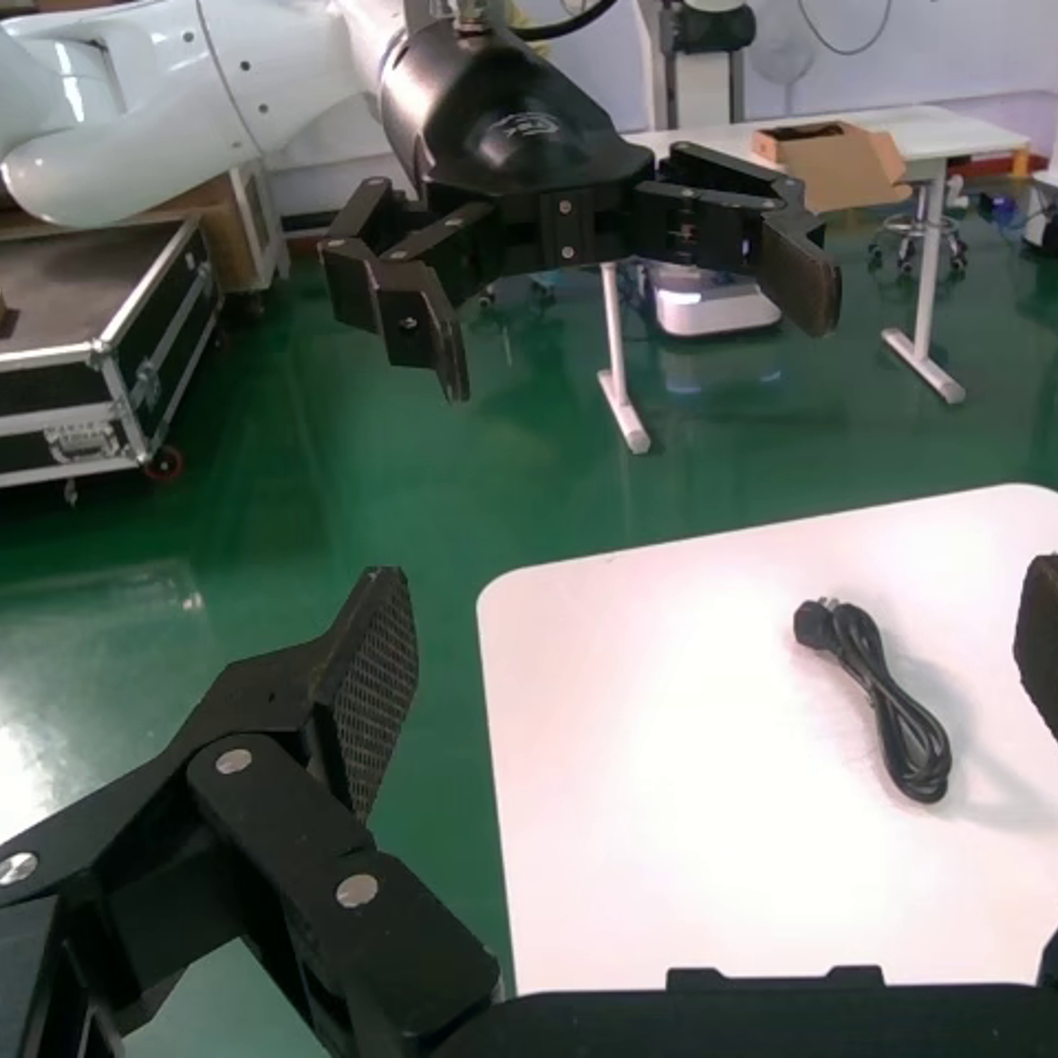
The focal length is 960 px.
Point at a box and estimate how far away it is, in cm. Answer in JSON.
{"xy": [838, 155], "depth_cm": 234.9}
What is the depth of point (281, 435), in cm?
283.9
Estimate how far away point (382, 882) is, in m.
0.082
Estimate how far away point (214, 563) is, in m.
2.307
